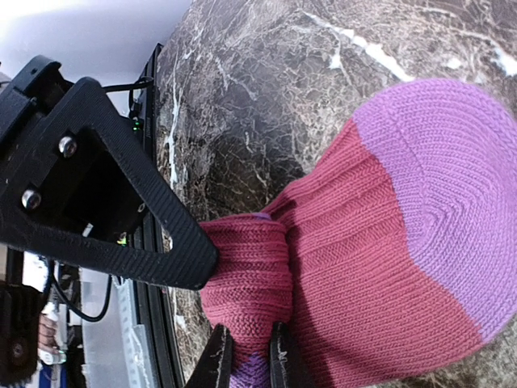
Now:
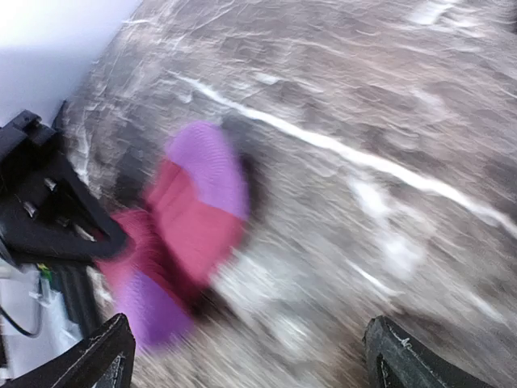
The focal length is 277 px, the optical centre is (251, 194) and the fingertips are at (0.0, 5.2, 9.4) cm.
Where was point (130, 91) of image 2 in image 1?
[236, 37]
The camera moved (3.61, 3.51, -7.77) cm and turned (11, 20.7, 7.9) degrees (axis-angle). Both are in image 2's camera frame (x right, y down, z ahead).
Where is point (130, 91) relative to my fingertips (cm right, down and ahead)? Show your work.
In image 1: (236, 37)
Lens distortion: too large to triangulate
Estimated depth ≈ 26.2 cm
Right of the camera ≈ -12.8 cm
Down from the camera ≈ -10.9 cm
From the fingertips = (right, down, depth) - fingertips = (-12.8, -10.9, 26.2) - (0.0, 5.2, 9.4) = (-12.8, -16.1, 16.8) cm
Between the fingers? no
